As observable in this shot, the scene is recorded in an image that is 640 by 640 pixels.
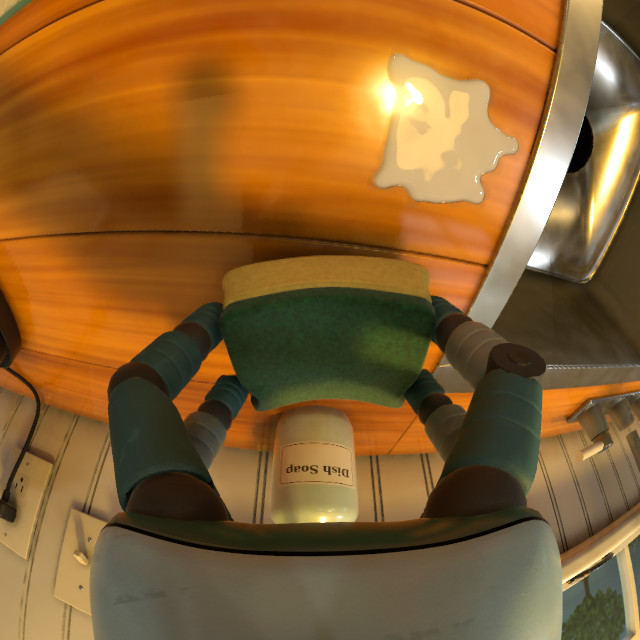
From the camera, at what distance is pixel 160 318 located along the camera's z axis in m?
0.176

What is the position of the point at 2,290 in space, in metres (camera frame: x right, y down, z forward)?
(-0.281, -0.026, 0.152)

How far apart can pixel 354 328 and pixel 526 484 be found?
80 mm

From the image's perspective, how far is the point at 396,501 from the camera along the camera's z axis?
28.0cm

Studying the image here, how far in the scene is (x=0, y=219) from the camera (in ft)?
0.368

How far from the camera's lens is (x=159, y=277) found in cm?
15.5

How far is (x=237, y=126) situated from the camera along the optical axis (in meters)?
0.104

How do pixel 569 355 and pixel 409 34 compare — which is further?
pixel 569 355

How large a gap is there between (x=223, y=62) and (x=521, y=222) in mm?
161

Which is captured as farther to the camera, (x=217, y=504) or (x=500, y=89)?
(x=500, y=89)

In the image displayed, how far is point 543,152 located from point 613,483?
0.558m

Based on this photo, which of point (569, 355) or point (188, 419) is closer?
point (188, 419)

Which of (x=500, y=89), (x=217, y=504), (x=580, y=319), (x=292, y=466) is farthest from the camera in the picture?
(x=580, y=319)

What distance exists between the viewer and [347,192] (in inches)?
4.94

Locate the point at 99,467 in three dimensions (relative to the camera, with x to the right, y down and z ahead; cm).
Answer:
(-26.0, 17.4, 25.1)

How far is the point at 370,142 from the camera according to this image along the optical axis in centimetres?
11.0

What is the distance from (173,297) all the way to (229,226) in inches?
2.44

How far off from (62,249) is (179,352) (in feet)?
0.471

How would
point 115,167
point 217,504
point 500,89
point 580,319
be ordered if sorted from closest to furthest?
1. point 217,504
2. point 500,89
3. point 115,167
4. point 580,319

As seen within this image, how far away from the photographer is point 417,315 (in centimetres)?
9.8

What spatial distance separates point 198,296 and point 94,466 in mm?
284

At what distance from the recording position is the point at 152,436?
48 mm

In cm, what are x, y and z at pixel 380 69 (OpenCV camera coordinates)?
(2.4, -10.0, 8.7)
